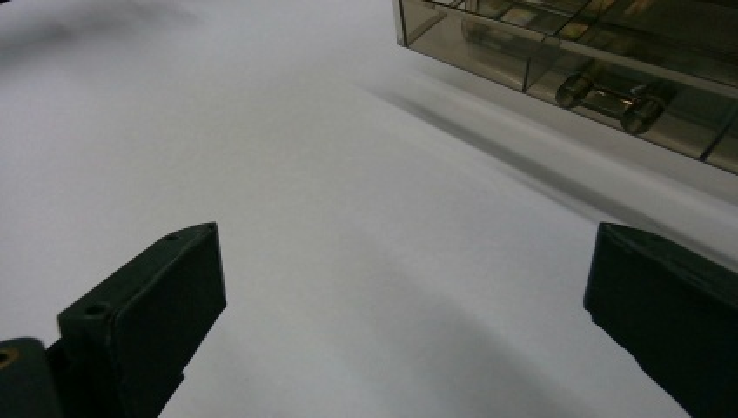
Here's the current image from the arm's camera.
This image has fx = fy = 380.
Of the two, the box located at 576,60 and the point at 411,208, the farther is the point at 411,208.
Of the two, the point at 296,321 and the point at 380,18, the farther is the point at 380,18.
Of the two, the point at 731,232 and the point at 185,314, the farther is the point at 731,232.
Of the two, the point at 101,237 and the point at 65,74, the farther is the point at 65,74.
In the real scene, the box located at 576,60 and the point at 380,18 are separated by 7.7 inches, point to point.
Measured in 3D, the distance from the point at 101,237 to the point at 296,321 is 4.8 inches.
